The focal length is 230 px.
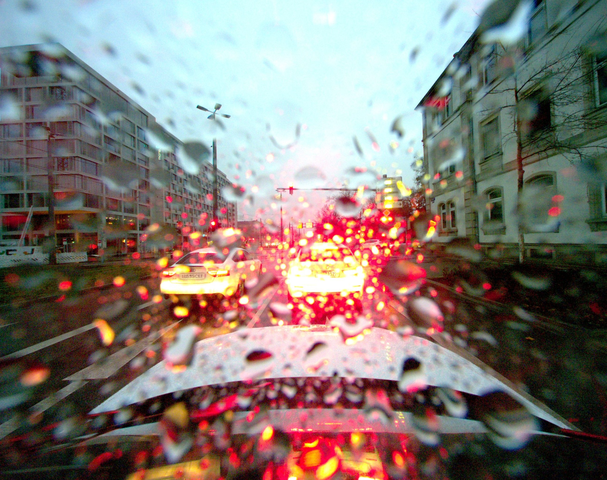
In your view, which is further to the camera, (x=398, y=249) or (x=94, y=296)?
(x=398, y=249)

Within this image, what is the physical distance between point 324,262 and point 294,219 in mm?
64808

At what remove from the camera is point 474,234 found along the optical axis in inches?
517

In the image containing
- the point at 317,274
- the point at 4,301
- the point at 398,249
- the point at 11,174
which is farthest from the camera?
the point at 11,174

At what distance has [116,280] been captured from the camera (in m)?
9.05

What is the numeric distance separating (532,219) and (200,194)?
85.3m

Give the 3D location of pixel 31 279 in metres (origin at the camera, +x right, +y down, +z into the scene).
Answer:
(-13.64, 2.00, 11.21)

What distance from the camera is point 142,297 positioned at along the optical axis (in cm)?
492

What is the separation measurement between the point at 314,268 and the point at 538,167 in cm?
1116

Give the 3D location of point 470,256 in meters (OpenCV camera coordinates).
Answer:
(9.64, 1.03, 13.45)

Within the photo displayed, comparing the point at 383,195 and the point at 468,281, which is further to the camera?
the point at 383,195

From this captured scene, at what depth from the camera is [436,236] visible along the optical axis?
17.2m

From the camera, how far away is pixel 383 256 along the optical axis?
15.8 ft

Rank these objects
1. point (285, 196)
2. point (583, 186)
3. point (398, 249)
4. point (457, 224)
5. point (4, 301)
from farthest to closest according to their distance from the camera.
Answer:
point (285, 196) → point (398, 249) → point (457, 224) → point (583, 186) → point (4, 301)

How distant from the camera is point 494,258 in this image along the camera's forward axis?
39.1ft

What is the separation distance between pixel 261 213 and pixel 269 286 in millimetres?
44976

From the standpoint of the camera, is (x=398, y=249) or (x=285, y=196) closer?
(x=398, y=249)

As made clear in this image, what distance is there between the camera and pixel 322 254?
5.01 meters

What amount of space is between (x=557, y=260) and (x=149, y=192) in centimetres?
7066

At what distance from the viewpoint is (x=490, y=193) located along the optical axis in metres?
12.4

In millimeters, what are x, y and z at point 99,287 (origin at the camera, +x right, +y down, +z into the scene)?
(-6983, 1623, 7605)

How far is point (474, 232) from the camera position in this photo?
43.1ft

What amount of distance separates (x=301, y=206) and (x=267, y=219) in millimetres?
21932
